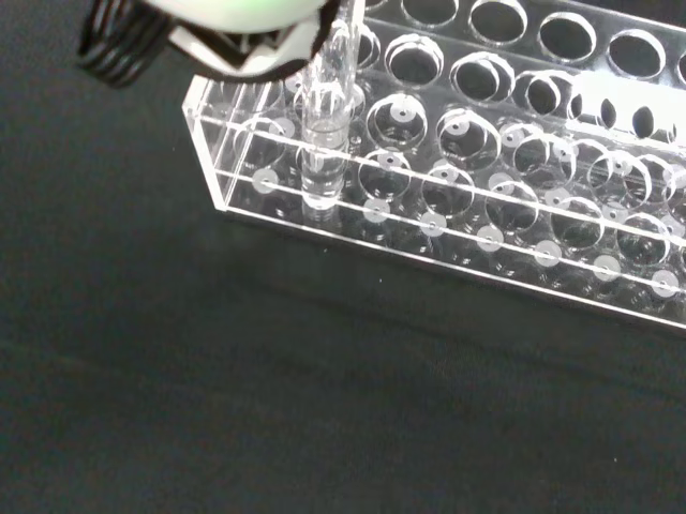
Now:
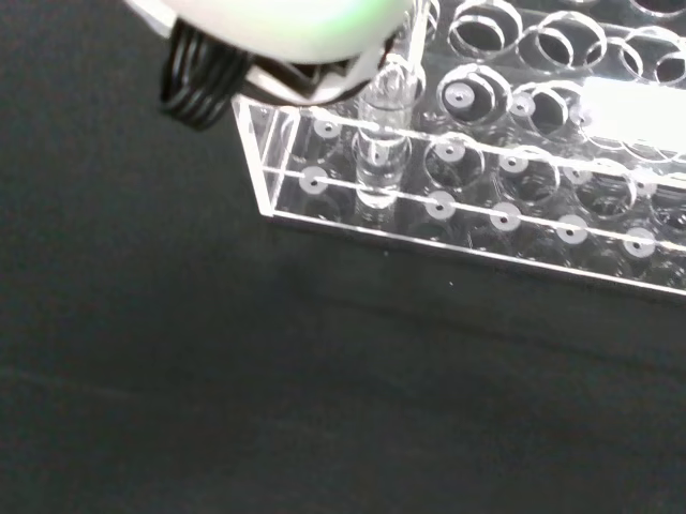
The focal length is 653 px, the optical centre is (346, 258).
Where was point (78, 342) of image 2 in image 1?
[43, 314]
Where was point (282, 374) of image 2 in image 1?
[224, 352]
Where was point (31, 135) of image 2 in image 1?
[10, 123]
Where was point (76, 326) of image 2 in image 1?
[42, 299]
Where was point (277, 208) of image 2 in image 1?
[230, 204]
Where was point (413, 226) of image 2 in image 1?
[351, 228]
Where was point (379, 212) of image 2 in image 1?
[323, 213]
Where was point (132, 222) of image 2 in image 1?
[98, 208]
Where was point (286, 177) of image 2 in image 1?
[238, 180]
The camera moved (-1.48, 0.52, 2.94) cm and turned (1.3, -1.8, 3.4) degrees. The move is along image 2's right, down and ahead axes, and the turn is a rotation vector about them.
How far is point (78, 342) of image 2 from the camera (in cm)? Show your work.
Match in image 1: (43, 314)
Lens distortion: small
Without the rotation = (43, 314) rotated by (-1.3, 1.8, -3.4) degrees = (71, 345)
Disparity in x = 71 - 78 = -7 px, too small to triangulate
Depth: about 22.7 cm
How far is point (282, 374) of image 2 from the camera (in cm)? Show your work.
Match in image 1: (224, 352)
Lens distortion: small
Without the rotation = (224, 352) rotated by (-1.3, 1.8, -3.4) degrees = (251, 373)
Disparity in x = 251 - 282 = -31 px
Pixels from centre = 251 - 346 = -95 px
Depth = (focal length * move right - pixels from centre * move ahead) / disparity = (653 * (-1.48) - (-95) * 2.94) / (-31) = (-966.44 - (-279.3)) / (-31) = -687.14 / (-31) = 22.2 cm
